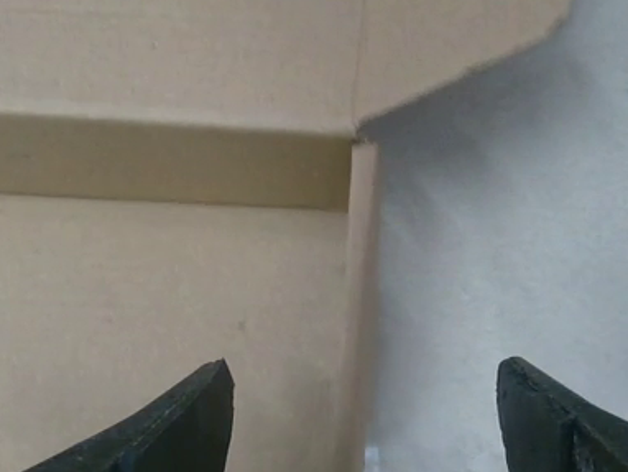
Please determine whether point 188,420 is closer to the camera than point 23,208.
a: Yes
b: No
a: Yes

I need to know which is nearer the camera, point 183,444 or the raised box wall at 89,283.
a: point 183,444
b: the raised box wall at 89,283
a: point 183,444

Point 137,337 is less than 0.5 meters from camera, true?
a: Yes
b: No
a: Yes

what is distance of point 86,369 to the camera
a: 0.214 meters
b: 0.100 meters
a: 0.214 meters

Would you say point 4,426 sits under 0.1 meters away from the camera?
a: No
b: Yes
a: No

